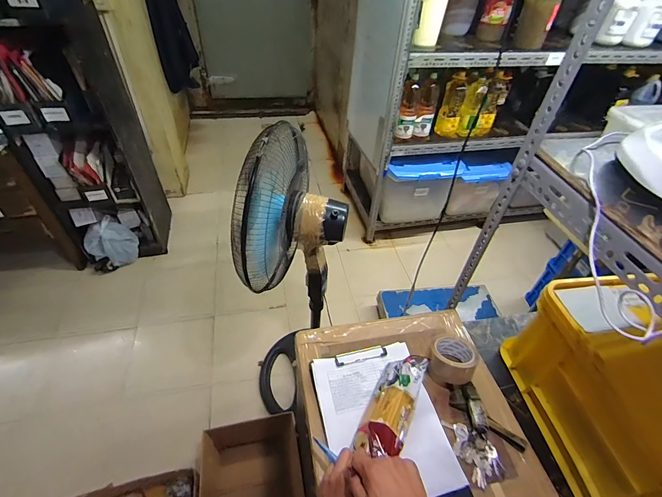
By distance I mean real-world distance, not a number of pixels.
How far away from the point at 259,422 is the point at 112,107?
1632 mm

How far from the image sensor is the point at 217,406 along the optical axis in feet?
5.08

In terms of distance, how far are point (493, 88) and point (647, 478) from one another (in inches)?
76.92

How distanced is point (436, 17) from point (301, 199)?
1297mm

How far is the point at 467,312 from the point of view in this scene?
187.8 cm

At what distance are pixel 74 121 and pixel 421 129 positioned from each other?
177.7 centimetres

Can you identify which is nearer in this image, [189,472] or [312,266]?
[312,266]

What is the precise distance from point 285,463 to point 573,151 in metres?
1.49

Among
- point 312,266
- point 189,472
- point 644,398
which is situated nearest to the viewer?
point 644,398

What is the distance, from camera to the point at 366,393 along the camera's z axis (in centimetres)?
70.2

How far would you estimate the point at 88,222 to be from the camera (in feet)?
6.64

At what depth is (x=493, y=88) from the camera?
6.370 feet

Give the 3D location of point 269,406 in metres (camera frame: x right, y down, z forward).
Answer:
(-0.292, 0.747, 1.579)

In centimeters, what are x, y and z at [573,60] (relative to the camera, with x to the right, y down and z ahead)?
(35.6, -27.6, 49.0)

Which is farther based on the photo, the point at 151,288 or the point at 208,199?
the point at 208,199

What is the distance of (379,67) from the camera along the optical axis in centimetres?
170.1

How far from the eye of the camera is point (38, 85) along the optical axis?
4.708ft

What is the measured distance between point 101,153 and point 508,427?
2.15 m

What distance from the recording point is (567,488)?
727mm

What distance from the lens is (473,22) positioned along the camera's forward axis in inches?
75.01

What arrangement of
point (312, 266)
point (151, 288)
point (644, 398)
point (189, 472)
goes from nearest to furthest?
point (644, 398)
point (312, 266)
point (189, 472)
point (151, 288)

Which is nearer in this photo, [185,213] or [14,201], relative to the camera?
[14,201]

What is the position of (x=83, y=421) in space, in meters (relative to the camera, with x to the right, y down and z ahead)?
(-1.182, 0.824, 1.594)
